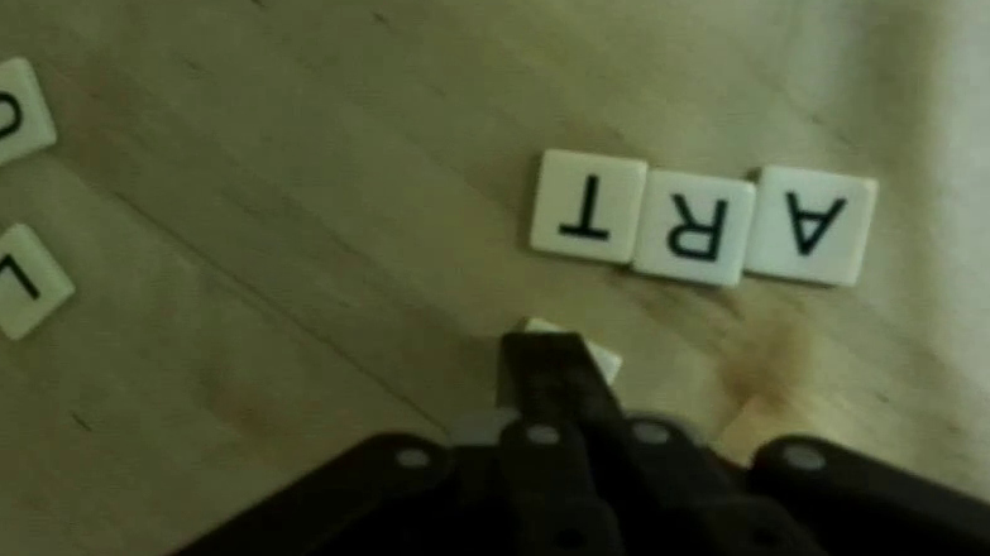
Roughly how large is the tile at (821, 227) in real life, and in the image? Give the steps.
True size ≈ 1.9 cm
Endpoints: (753, 217), (867, 234)
Size in the image = √((867 - 753)² + (234 - 217)²) = 115 px
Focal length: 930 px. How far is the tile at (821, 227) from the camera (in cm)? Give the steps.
Depth = focal length · true size / size in the image = 930 · 1.9 / 115 = 15.4 cm
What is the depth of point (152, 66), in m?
0.188
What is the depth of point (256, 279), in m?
0.190
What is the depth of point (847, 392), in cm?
16.7
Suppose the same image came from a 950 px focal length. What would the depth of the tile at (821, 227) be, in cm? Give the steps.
Depth = focal length · true size / size in the image = 950 · 1.9 / 115 = 15.7 cm
